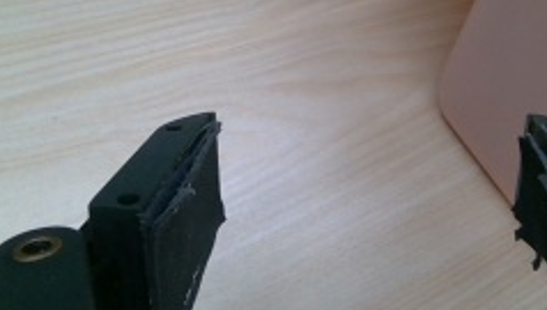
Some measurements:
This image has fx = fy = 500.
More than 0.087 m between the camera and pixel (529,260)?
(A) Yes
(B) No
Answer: A
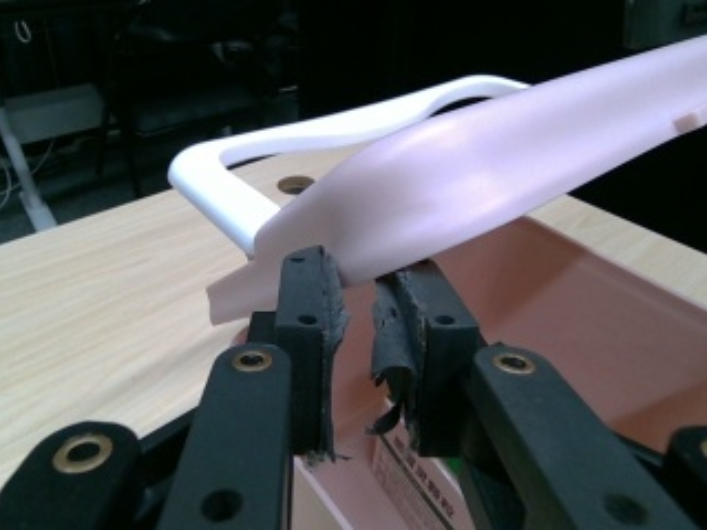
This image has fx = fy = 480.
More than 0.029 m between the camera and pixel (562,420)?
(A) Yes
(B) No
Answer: A
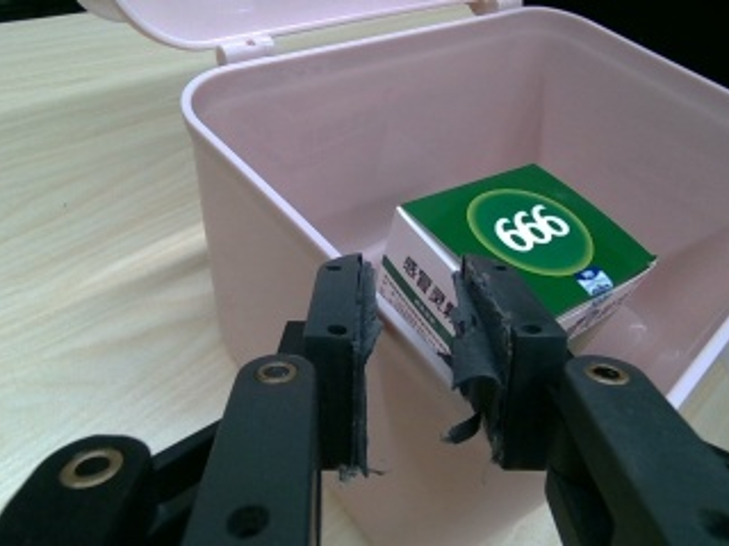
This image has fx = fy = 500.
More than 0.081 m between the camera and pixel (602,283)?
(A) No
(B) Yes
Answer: B
